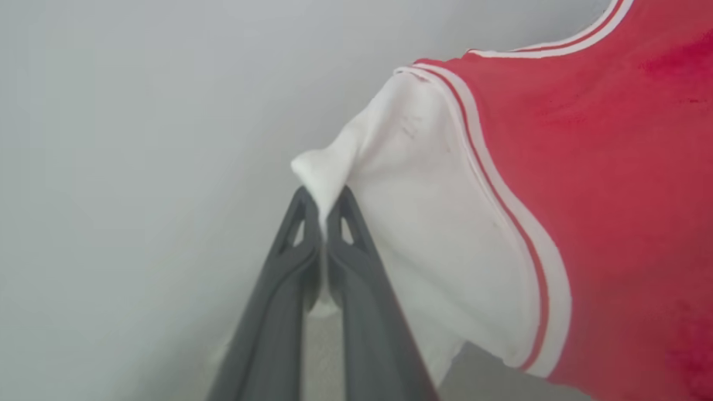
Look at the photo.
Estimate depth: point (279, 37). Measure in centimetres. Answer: 43.3 cm.
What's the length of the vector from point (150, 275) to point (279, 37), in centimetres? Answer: 38.4 cm.
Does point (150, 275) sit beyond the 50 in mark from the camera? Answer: No.
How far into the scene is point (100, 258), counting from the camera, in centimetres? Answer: 49.0 cm.
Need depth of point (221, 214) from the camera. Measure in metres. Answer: 0.543 m.
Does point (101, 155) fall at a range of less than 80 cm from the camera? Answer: Yes.
